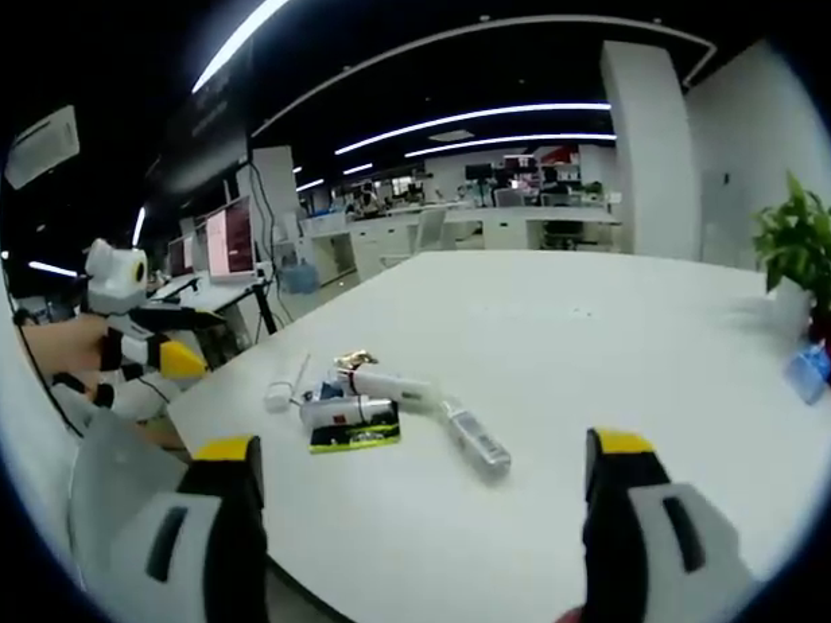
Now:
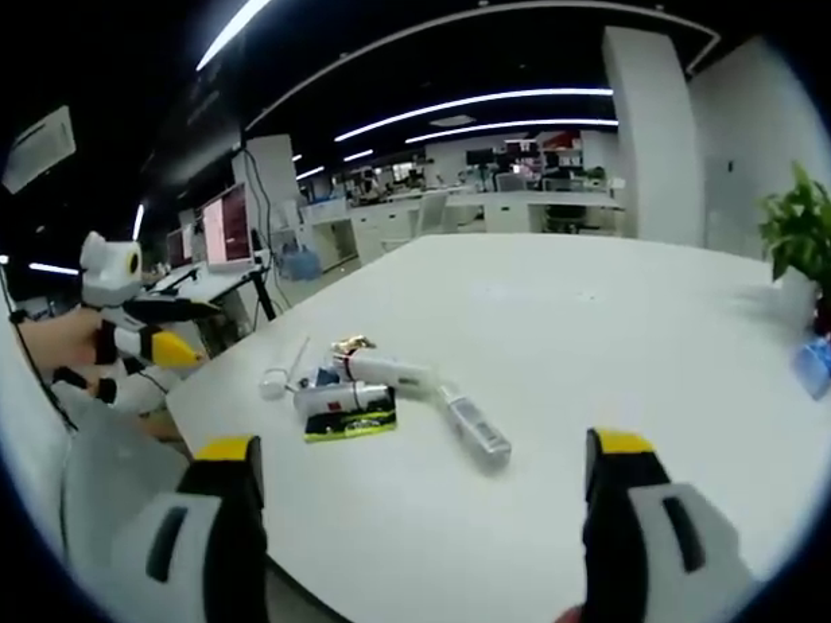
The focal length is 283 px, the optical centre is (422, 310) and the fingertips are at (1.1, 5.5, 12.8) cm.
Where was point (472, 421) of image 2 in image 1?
[474, 434]
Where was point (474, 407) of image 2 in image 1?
[476, 420]
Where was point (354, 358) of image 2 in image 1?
[358, 373]
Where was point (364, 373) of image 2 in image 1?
[368, 388]
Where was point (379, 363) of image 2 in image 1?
[382, 379]
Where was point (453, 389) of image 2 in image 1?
[454, 404]
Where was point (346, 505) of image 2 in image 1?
[352, 512]
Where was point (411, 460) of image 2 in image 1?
[414, 471]
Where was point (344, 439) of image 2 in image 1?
[348, 450]
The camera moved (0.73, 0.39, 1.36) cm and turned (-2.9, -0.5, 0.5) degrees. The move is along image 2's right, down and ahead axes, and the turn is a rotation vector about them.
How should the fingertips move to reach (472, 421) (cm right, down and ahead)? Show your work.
In image 1: (474, 434)
Lens distortion: small
Without the rotation = (474, 434) rotated by (2.9, 0.5, -0.5) degrees = (476, 417)
Shift in x = 476 - 472 = 4 px, too small to triangulate
Estimated depth ≈ 25.7 cm
Right of the camera ≈ 4.8 cm
Down from the camera ≈ 10.7 cm
From the fingertips = (right, down, depth) - fingertips = (4.8, 10.7, 25.7) - (1.1, 5.5, 12.8) = (3.7, 5.2, 12.9) cm
Between the fingers? no
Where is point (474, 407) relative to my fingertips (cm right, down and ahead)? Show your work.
In image 1: (476, 420)
Lens distortion: small
Without the rotation = (476, 420) rotated by (2.9, 0.5, -0.5) degrees = (478, 404)
Shift in x = 478 - 474 = 4 px, too small to triangulate
Estimated depth ≈ 27.4 cm
Right of the camera ≈ 5.3 cm
Down from the camera ≈ 9.8 cm
From the fingertips = (right, down, depth) - fingertips = (5.3, 9.8, 27.4) - (1.1, 5.5, 12.8) = (4.2, 4.3, 14.6) cm
Between the fingers? no
